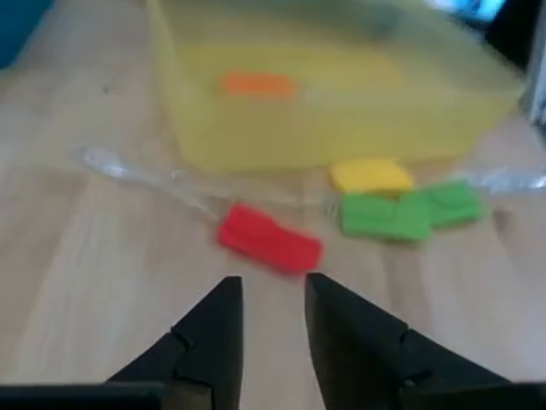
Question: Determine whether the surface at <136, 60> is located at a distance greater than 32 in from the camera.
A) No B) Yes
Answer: A)

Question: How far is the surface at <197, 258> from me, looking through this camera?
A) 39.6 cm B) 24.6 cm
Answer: B)

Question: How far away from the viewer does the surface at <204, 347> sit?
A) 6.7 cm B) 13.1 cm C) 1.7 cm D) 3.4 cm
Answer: A)

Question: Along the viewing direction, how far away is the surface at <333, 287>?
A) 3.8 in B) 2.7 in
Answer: A)

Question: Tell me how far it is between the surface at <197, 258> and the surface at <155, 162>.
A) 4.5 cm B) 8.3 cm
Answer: B)

